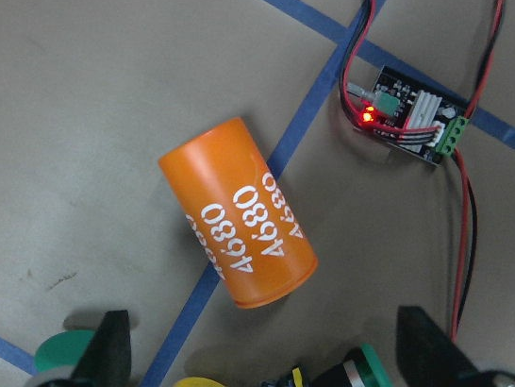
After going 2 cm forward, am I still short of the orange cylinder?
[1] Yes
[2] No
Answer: [1]
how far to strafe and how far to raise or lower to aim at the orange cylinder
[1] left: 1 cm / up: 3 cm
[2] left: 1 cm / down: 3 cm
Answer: [1]
